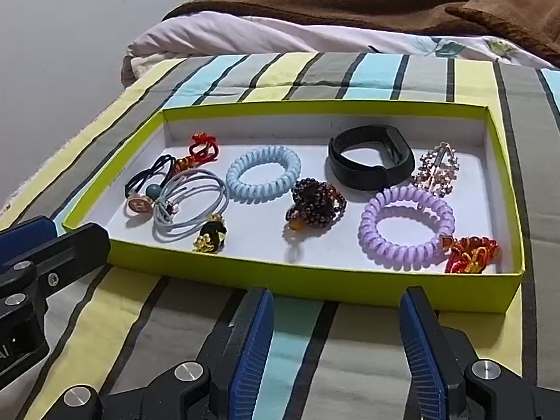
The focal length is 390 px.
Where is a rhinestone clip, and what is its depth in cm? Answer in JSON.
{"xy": [439, 167], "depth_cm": 25.0}
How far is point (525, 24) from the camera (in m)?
0.525
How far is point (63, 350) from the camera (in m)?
0.179
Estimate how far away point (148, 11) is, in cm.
127.5
